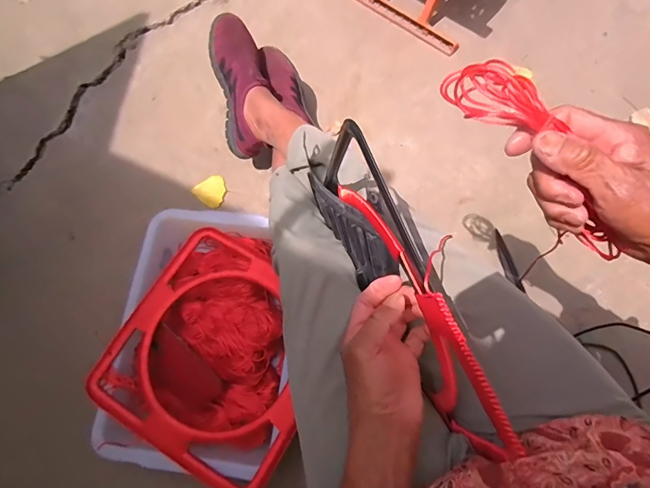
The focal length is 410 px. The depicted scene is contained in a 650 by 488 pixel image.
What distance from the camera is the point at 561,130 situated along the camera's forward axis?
10.39 inches

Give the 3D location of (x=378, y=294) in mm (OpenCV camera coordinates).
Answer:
(51, 48, 380)

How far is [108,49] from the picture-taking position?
1.003 metres

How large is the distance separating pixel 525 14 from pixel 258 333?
95.3 centimetres

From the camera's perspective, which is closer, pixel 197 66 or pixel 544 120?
pixel 544 120

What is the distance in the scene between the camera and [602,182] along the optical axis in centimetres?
24.5

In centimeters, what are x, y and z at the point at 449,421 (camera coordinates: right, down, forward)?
(13.3, 18.9, 42.6)

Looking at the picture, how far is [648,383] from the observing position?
26.70 inches

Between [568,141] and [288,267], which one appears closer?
[568,141]

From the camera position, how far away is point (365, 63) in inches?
37.42

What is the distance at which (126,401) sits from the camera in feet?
2.250

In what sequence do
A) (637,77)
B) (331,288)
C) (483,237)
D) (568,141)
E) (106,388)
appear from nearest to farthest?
(568,141)
(331,288)
(106,388)
(483,237)
(637,77)

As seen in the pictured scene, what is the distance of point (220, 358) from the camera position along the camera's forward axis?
70.1 centimetres

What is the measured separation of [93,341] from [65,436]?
0.248 metres

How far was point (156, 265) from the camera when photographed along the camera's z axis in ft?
2.518

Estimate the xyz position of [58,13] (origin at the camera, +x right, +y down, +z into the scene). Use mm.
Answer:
(-672, -584, 1074)

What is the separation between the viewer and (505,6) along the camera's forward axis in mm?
960

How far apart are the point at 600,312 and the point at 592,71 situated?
1.794ft

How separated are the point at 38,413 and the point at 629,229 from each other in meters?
1.176

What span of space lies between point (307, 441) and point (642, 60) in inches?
42.03

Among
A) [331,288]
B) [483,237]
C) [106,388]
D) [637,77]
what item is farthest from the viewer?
[637,77]

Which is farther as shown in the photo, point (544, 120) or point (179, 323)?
point (179, 323)

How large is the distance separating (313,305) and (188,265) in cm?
39.9
